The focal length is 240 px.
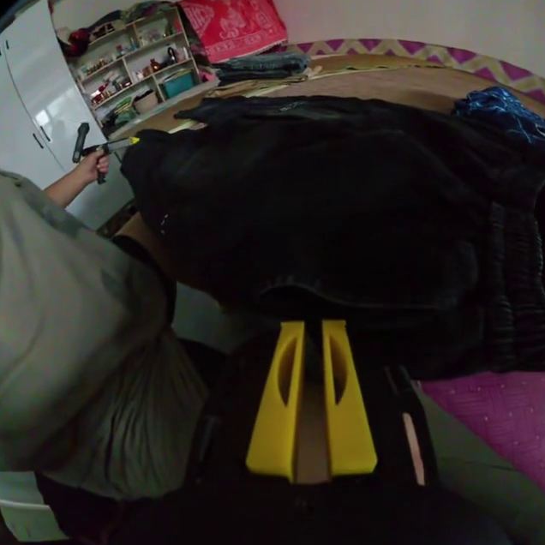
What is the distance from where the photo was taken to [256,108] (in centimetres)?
60.7

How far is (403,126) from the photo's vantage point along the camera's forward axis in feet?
1.170

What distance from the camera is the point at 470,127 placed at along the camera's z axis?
32.7cm

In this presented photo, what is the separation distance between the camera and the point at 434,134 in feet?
1.019
